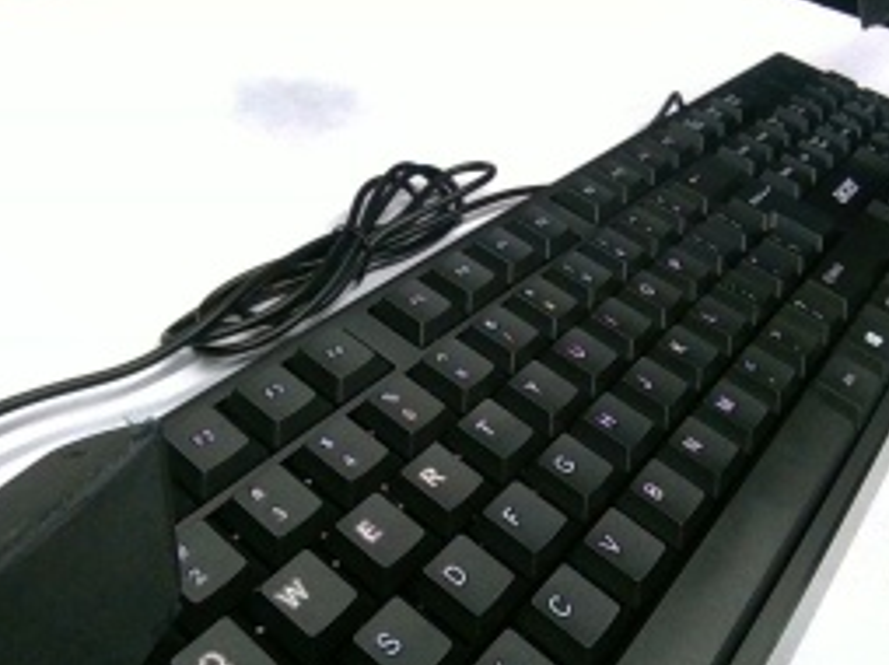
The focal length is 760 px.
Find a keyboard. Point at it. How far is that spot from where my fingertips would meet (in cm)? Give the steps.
Where the fingertips would meet: at (540, 449), depth ≈ 11.4 cm
Keyboard: at (519, 481), depth ≈ 17.0 cm
Forward = object depth − fingertip depth = 17.0 − 11.4 = 5.6 cm
Right of the fingertips ≈ 0.0 cm
Down from the fingertips ≈ 1.1 cm
Total distance = √(forward² + right² + down²) = √(5.6² + 0.0² + 1.1²) = 5.7 cm
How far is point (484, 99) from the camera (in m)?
0.336
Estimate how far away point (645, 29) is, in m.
0.425
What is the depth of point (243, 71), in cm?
32.5
